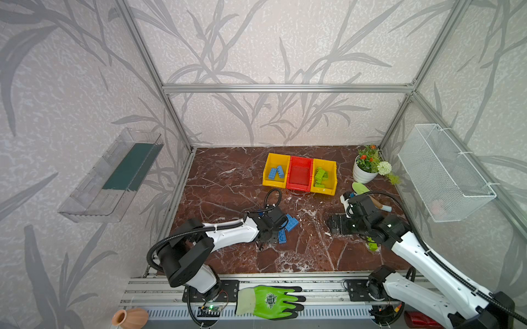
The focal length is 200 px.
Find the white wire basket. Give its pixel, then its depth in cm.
(444, 186), 79.7 cm
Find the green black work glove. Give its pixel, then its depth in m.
(274, 303), 0.710 m
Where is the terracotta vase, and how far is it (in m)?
(129, 318), 0.614 m
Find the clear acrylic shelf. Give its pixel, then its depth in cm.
(102, 196), 64.8 cm
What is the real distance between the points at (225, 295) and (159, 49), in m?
1.01
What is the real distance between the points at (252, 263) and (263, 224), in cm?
28.1
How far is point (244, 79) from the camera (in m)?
0.95
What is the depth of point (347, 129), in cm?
118.7
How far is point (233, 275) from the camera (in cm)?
80.3
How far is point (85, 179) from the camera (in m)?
0.60
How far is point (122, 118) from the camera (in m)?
0.74
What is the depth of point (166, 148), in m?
1.04
